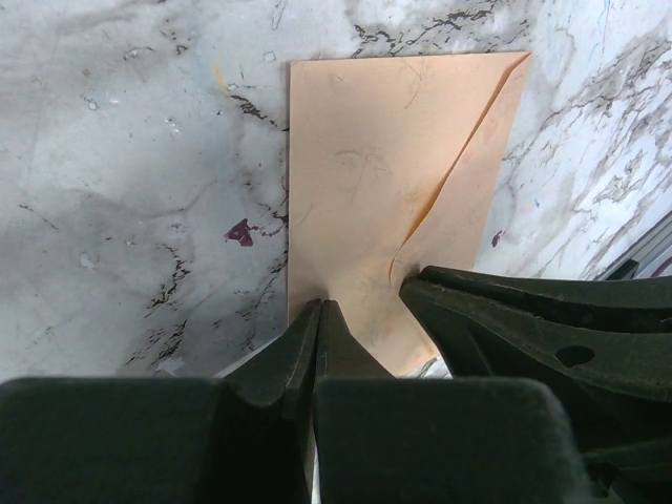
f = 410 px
The range from the camera to the spot at 84,76 is 79 millimeters.
The vector from the spot at 317,45 to the spot at 499,359 has a length of 116 millimeters.
When the spot at 439,358 and the spot at 16,214 are compared by camera distance, the farther is the spot at 439,358.
In camera coordinates, the spot at 206,152 has a depth of 101 millimeters.
In camera coordinates, the spot at 499,359 has a depth of 144 millimeters.
The distance between the lens and the spot at 184,121 is 94 millimeters.
The Euclidean distance from the spot at 16,214 to the spot at 184,121 measures 39 millimeters.
